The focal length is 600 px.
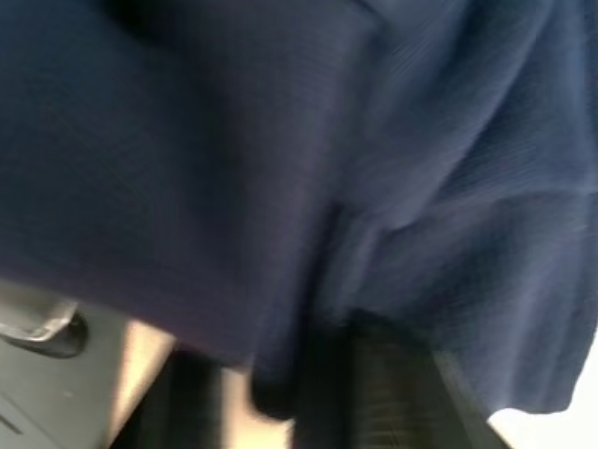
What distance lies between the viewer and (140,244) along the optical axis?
0.224 feet

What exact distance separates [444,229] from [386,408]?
0.04 m

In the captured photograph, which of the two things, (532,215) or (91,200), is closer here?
(91,200)

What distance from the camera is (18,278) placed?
62mm

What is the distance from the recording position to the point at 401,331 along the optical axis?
0.08 m

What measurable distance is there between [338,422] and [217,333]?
0.082ft

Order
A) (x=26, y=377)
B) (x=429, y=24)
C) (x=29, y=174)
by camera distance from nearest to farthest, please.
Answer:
(x=29, y=174) → (x=429, y=24) → (x=26, y=377)

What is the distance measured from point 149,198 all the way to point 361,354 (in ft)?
0.12

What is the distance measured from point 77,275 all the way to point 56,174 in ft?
0.04

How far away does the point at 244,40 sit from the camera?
79 mm

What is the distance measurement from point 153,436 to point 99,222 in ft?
0.08

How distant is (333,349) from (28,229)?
0.150ft

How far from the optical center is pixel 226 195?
0.07 metres

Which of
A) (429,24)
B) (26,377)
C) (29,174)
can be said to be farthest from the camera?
(26,377)

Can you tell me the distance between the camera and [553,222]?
0.11 m

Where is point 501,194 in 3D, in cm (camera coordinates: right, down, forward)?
(3.5, -0.5, 10.9)

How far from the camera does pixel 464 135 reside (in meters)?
0.10

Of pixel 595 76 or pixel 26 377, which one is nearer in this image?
pixel 595 76

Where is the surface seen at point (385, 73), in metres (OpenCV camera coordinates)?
(0.013, -0.023, 0.095)

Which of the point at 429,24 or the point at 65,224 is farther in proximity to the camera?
the point at 429,24

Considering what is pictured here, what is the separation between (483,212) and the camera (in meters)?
0.11

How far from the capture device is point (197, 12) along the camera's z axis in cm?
8.1

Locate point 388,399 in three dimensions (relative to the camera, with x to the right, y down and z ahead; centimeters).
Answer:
(1.1, 2.2, 7.5)
